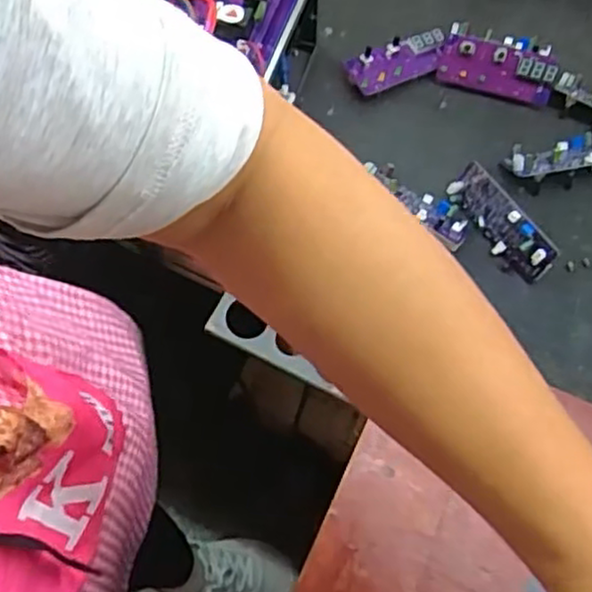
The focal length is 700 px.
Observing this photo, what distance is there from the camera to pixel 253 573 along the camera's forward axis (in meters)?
1.149

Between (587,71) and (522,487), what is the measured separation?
592 millimetres

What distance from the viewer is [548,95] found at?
2.286 feet

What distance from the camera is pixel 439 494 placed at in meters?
0.511

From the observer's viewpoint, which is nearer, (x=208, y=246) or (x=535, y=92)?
(x=208, y=246)

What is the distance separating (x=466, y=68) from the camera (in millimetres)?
705

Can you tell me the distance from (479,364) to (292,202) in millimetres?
94

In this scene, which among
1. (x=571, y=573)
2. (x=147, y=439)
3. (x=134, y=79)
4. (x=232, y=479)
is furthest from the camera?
(x=232, y=479)

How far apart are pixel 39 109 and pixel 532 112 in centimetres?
61.2

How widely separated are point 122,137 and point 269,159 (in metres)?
0.065

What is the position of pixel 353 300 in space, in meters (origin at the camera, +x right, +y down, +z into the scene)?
(0.023, 0.001, 0.277)

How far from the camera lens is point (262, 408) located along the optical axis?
46.69 inches

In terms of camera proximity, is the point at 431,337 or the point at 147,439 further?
the point at 147,439

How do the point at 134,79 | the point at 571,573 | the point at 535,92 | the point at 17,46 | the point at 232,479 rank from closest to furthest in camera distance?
the point at 17,46
the point at 134,79
the point at 571,573
the point at 535,92
the point at 232,479

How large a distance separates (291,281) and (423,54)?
51.9 cm

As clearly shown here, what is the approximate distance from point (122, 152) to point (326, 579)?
13.96 inches

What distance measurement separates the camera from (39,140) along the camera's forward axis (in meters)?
0.203

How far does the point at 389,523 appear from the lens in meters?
0.503

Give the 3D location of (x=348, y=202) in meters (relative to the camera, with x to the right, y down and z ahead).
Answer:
(0.021, -0.037, 0.274)

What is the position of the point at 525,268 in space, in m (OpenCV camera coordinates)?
(0.202, -0.025, 0.620)

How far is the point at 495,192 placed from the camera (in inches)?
24.66

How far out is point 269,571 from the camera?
1.165m

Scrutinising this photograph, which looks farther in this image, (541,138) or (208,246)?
(541,138)
